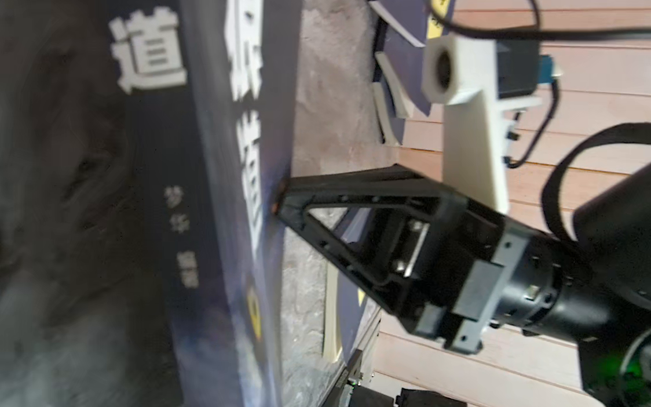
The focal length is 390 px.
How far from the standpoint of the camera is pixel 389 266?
0.203 m

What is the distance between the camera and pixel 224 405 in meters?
0.067

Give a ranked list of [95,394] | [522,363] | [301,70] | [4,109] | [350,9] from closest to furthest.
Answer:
[4,109] < [95,394] < [301,70] < [350,9] < [522,363]

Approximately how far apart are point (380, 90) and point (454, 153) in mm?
213

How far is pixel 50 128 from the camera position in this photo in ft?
0.291

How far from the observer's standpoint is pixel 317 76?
255 mm

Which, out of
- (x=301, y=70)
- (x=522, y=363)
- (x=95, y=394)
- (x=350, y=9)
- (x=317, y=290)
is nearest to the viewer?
(x=95, y=394)

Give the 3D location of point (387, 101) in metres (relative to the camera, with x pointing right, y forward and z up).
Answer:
(0.067, 0.440, 0.107)

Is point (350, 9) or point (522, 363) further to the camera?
point (522, 363)

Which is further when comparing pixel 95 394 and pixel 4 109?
pixel 95 394

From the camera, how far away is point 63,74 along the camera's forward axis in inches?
3.53

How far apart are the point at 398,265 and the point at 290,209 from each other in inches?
2.35

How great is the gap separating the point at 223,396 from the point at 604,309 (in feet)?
0.728

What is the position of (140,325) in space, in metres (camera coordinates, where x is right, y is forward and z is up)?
(-0.065, 0.132, -0.040)

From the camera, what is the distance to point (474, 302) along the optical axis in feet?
0.624

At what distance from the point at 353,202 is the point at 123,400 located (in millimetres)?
125

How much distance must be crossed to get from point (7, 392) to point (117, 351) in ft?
0.118

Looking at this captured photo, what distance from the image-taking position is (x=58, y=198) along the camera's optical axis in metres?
0.094

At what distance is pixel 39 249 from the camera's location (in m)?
0.091

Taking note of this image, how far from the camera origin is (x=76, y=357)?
0.356 ft

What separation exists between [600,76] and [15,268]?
2.638ft

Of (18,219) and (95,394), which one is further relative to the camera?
(95,394)

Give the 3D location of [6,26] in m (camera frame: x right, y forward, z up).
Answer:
(-0.069, 0.075, 0.036)
